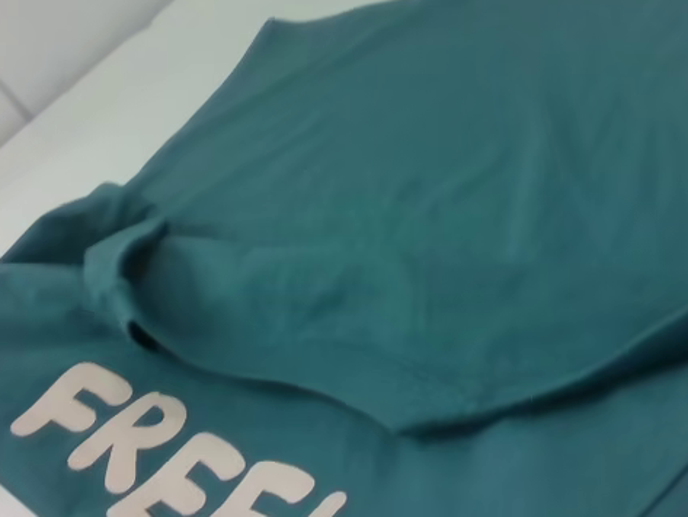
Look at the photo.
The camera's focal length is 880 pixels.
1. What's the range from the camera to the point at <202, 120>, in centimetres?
The camera is 67.7 centimetres from the point at <202, 120>.
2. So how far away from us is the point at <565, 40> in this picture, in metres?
About 0.490 metres.
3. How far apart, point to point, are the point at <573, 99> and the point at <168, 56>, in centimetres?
Around 57.1 centimetres.
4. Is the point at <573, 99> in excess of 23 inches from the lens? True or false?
False
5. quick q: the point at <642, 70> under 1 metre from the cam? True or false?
True
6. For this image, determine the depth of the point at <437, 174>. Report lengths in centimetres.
45.3 centimetres from the camera.
